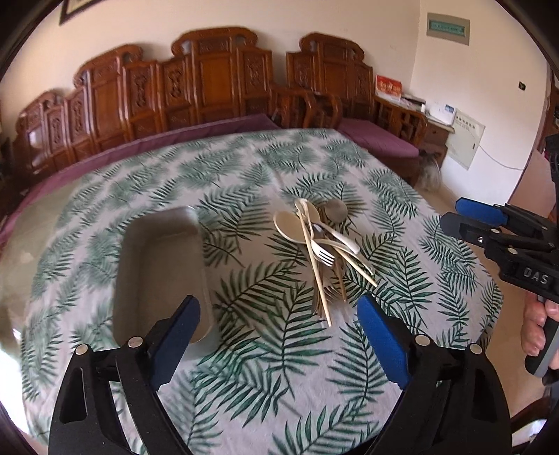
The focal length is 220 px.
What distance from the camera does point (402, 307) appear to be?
0.836 ft

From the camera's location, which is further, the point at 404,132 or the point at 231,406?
the point at 404,132

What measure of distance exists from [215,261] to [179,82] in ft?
3.95

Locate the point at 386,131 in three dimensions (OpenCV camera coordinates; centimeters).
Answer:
(70.6, -69.9, 116.0)

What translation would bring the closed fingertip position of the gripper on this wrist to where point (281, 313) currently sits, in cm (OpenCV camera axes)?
(0.3, 5.6, 11.9)

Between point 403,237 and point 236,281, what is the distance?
0.30 metres

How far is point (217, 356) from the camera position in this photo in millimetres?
206

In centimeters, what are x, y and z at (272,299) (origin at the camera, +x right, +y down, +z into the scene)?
(-0.9, 7.6, 26.2)

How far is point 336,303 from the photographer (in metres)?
0.26

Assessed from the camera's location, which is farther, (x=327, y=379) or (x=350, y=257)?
(x=350, y=257)

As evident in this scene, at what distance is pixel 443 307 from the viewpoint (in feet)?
0.82

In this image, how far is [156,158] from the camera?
0.53 meters

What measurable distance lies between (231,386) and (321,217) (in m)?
0.30

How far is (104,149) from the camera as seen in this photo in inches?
35.88

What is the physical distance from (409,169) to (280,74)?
3.282 ft

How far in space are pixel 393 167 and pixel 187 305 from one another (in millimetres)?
1200

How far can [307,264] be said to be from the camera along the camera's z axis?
303 millimetres

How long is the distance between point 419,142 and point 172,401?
1.54 meters

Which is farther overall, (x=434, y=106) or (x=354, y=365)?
(x=434, y=106)

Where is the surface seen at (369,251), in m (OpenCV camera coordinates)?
(0.146, 0.021, 0.326)

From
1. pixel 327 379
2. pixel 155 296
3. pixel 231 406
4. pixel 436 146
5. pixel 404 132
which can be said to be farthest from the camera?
pixel 436 146

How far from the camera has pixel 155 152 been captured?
0.56 metres

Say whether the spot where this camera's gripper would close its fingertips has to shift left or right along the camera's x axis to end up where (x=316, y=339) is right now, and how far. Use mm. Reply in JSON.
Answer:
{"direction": "right", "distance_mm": 44}

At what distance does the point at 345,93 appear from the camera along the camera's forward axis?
3.985 feet

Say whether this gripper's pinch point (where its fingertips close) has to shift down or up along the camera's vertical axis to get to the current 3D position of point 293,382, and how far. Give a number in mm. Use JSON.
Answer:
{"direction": "down", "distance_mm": 118}

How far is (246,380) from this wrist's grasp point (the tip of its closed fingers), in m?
0.13

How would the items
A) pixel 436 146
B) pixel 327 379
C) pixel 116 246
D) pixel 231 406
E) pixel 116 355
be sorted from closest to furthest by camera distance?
pixel 116 355, pixel 231 406, pixel 327 379, pixel 116 246, pixel 436 146
